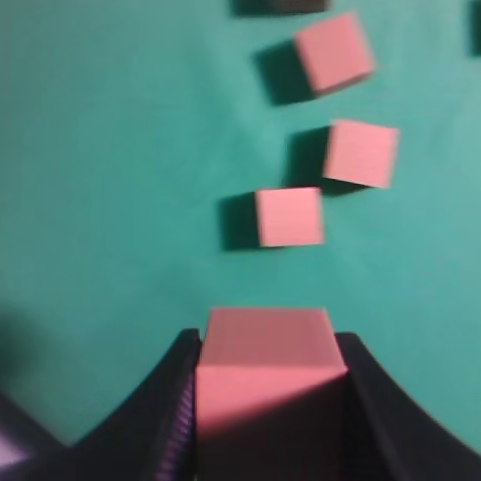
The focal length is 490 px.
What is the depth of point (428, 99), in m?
0.271
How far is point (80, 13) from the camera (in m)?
0.277
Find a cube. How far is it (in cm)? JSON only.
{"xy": [333, 49], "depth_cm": 24.2}
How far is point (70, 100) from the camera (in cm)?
28.3
